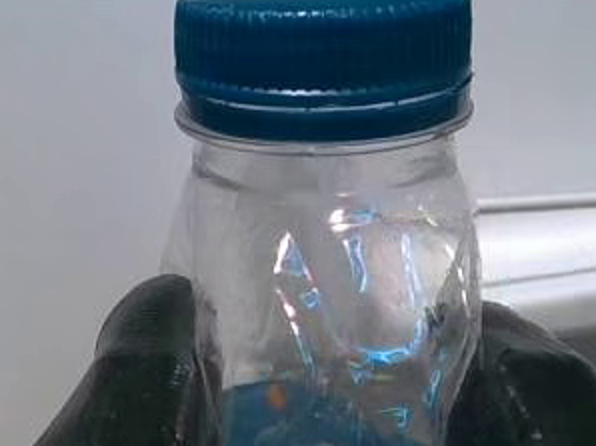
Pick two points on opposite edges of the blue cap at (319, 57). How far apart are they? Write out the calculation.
Actual span ≈ 2.8 cm
Edges: (175, 57), (471, 57)
Span in the image = 471 - 175 = 296 px
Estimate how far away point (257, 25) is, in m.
0.071
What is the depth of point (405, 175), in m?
0.078
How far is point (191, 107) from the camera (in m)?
0.080
